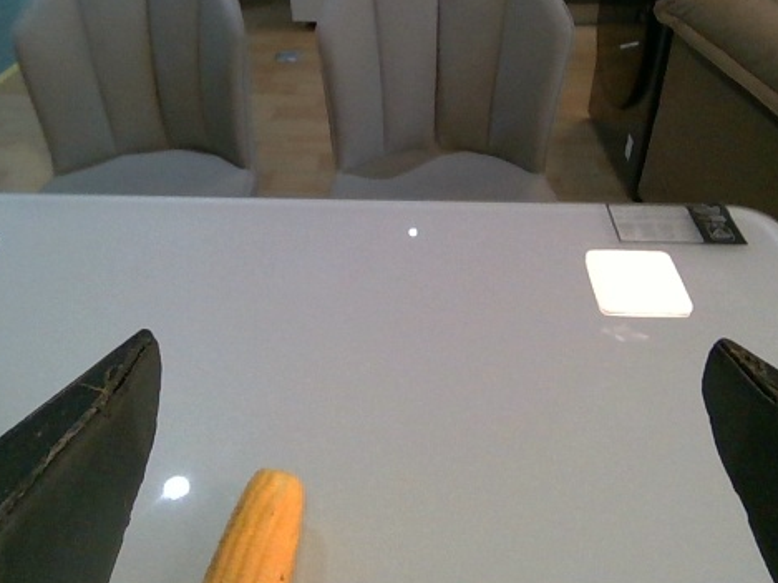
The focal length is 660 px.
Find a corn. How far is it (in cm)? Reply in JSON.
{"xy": [256, 537], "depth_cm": 38.0}
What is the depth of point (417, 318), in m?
0.63
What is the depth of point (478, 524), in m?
0.45
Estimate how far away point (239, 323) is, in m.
0.62
